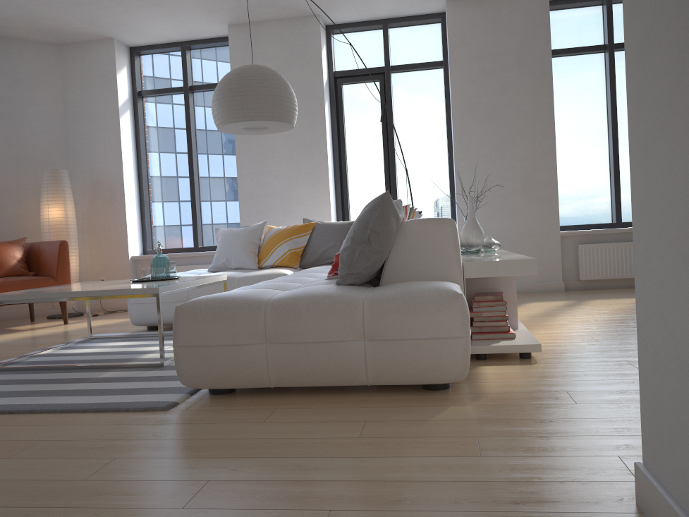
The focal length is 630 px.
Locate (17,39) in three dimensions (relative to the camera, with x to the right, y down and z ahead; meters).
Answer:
(-3.51, -2.35, 6.72)

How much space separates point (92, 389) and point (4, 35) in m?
5.30

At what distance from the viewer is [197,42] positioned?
7077 millimetres

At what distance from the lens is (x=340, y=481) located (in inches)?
65.8

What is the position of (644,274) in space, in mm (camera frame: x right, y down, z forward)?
(643, 35, 1341)

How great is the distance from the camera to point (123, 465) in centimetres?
189

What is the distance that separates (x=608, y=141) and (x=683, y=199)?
5984 mm

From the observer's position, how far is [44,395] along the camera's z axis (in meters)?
2.86

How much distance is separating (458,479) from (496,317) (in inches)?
69.3

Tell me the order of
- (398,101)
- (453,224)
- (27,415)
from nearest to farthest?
(27,415)
(453,224)
(398,101)

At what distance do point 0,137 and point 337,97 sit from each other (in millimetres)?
3611

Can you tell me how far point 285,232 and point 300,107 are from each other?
1.76m

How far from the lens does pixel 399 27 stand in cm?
685

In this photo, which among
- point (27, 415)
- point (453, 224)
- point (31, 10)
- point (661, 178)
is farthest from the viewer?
point (31, 10)

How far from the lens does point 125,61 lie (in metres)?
7.09

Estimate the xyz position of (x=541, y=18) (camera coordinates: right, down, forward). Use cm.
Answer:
(194, -237, 618)

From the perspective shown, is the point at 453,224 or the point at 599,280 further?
the point at 599,280

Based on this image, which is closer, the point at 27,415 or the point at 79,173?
the point at 27,415

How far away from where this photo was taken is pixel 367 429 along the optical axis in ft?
6.94

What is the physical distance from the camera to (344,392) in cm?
264

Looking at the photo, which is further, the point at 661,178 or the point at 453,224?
the point at 453,224

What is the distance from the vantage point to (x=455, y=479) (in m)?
1.64

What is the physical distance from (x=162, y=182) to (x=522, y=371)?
555 cm
